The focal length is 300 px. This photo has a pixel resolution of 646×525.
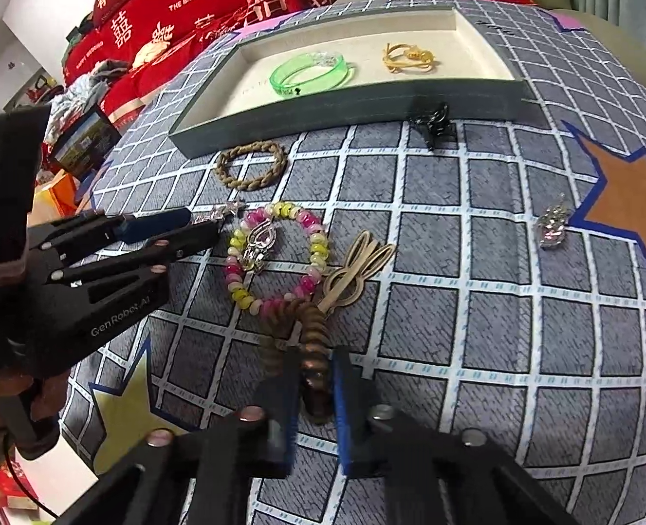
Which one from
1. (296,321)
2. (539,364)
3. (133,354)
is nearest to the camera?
(539,364)

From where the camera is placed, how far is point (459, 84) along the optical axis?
6.10 inches

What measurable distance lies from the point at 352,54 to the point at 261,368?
12.27 inches

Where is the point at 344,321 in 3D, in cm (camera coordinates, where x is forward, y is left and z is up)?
(14.1, -1.0, -2.8)

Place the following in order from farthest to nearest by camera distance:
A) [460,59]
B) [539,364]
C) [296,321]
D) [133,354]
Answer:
[460,59]
[133,354]
[296,321]
[539,364]

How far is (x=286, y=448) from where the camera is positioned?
6.7 cm

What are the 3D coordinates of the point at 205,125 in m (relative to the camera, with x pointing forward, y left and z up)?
(0.213, 0.094, 0.113)

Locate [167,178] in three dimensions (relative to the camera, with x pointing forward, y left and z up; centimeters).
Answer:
(25.2, 14.7, 8.3)

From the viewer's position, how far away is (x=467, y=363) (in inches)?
4.52

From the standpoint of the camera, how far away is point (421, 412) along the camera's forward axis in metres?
0.11

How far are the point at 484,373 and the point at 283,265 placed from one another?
0.12m

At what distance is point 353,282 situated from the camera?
14.8 centimetres

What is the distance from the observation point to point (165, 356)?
0.16m

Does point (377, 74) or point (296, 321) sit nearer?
point (296, 321)

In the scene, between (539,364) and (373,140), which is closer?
(539,364)

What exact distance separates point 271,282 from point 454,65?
0.25m

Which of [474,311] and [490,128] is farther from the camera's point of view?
[490,128]

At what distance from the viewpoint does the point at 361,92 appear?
176mm

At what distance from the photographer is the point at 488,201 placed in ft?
0.48

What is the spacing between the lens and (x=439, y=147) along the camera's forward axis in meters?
0.17

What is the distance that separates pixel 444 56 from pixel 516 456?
32.0cm

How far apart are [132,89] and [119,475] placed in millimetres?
1672
